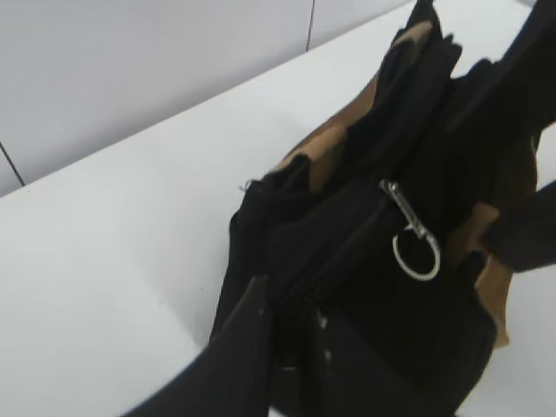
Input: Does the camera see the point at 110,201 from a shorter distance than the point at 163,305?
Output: No
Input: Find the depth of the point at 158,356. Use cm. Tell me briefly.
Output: Roughly 26.8cm from the viewpoint.
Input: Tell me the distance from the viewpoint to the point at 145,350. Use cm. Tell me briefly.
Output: I'd say 27.0cm.
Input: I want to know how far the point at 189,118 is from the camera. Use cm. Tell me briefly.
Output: Its depth is about 41.6cm.
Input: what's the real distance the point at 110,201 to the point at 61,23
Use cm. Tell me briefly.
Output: Best guess: 14.4cm.
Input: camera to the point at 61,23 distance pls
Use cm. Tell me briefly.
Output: 33.7cm from the camera.
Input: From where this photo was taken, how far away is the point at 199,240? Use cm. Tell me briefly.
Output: Approximately 33.0cm.
